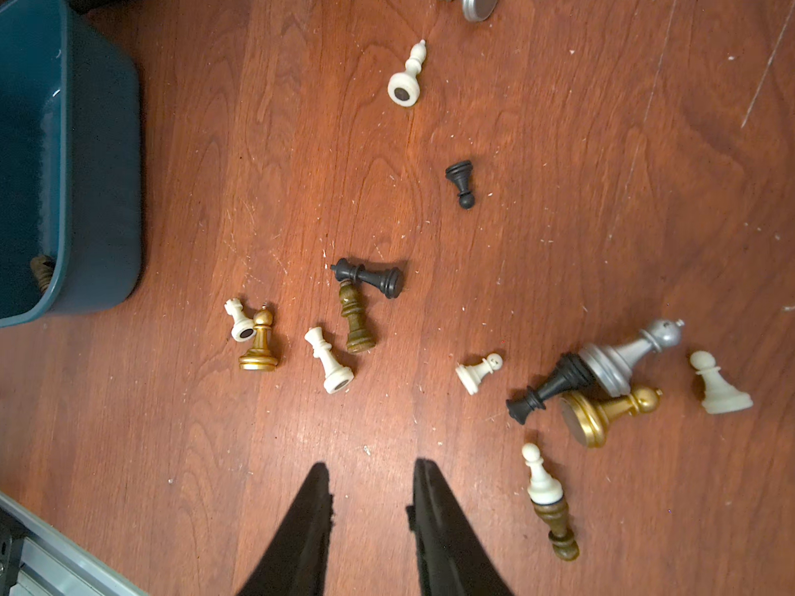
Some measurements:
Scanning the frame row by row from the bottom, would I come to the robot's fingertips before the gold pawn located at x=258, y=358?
yes

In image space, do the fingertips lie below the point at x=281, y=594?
no

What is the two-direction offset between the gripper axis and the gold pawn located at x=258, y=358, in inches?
left by 3.1 in, down by 1.7 in

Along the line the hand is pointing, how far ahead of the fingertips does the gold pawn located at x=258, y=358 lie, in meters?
approximately 0.113 m

